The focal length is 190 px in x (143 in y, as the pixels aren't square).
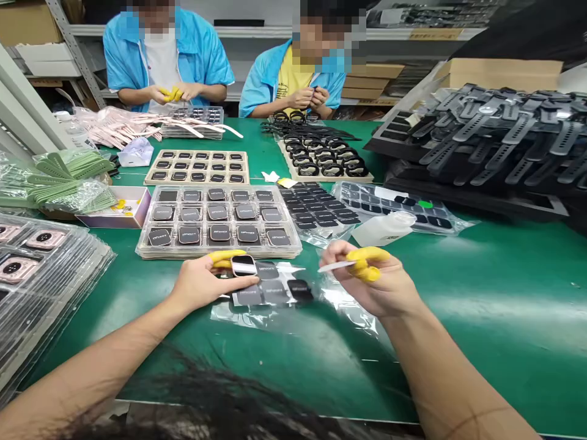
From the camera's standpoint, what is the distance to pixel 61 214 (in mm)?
284

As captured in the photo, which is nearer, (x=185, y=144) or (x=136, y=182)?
(x=136, y=182)

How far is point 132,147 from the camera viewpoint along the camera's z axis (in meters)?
0.45

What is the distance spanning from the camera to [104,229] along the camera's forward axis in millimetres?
295

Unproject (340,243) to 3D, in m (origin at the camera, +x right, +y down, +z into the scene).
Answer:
(0.059, 0.045, 0.325)

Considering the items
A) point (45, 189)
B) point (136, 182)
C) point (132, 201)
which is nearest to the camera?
point (45, 189)

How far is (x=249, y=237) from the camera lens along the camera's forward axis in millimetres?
370

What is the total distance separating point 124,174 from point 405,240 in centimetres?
76.4

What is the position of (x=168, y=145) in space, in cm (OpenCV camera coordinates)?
(-44.3, -37.7, 62.1)

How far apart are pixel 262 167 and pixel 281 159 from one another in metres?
0.09

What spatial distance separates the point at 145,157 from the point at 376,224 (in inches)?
25.49

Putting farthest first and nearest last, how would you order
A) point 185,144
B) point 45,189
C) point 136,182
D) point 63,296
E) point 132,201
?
point 185,144 > point 136,182 > point 132,201 > point 45,189 > point 63,296

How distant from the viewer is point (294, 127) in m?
0.86

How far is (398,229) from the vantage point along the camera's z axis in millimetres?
463

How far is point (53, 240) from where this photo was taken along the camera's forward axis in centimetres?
16.3

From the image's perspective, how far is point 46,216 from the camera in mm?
273

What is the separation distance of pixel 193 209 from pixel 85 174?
0.27m

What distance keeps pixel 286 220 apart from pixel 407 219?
7.97 inches

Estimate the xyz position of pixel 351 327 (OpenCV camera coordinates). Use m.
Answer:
(0.084, 0.229, 0.370)

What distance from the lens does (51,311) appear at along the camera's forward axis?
0.15 metres

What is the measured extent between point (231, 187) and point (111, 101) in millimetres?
2072

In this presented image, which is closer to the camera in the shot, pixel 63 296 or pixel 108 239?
pixel 63 296

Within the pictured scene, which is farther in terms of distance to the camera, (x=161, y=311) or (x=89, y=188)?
(x=89, y=188)
